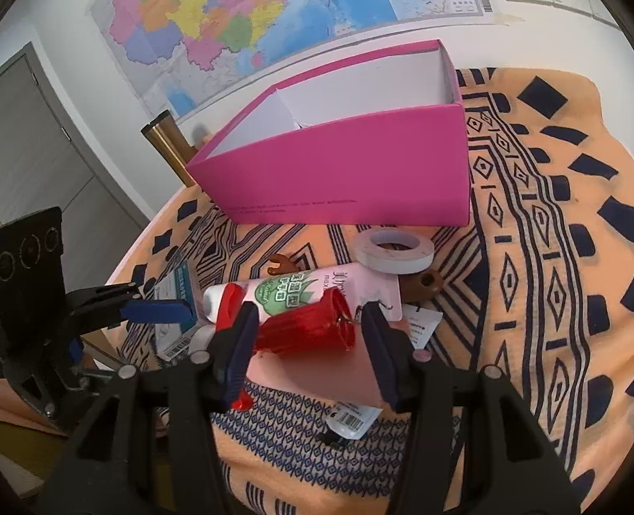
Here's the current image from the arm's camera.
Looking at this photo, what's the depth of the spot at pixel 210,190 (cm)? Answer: 27.7 cm.
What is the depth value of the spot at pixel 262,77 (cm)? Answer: 39.9 cm.
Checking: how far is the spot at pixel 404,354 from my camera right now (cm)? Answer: 7.8 cm.
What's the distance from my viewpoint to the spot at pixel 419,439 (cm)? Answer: 4.5 cm.
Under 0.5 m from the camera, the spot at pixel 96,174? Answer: No.
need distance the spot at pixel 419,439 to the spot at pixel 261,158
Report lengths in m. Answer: 0.214 m.
